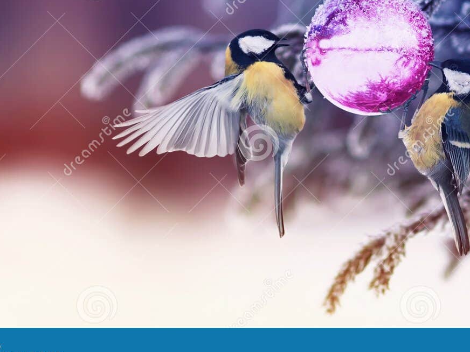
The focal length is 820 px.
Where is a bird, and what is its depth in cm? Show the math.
Location: (230, 112)
Endpoints: (127, 151), (303, 86)
Apparent size = sqrt((303 - 127)^2 + (151 - 86)^2) = 188 px
Actual size: about 11.9 cm
Distance from the camera = focal length * actual size / apparent size = 820 * 11.9 / 188 = 51.9 cm
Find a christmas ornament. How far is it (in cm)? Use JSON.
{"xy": [368, 43], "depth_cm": 47.0}
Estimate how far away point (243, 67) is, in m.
0.515
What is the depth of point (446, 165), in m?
0.512
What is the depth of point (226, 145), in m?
0.527
